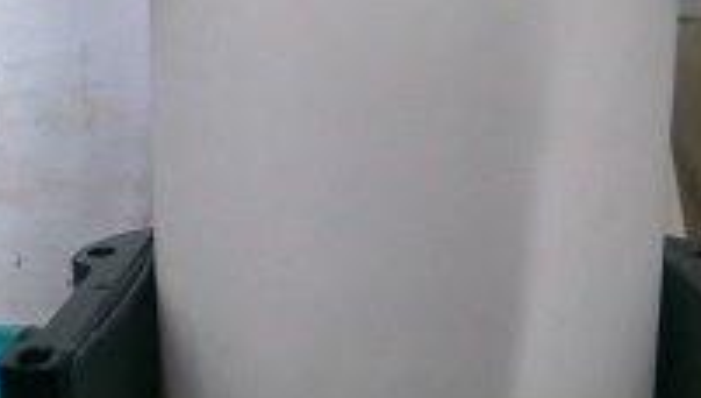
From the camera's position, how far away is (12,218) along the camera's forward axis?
0.723ft

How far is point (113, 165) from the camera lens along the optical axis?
22.6 cm

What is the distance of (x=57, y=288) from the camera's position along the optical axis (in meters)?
0.21

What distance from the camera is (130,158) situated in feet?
0.74

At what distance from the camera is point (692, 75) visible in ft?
1.11

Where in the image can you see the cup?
(409, 207)
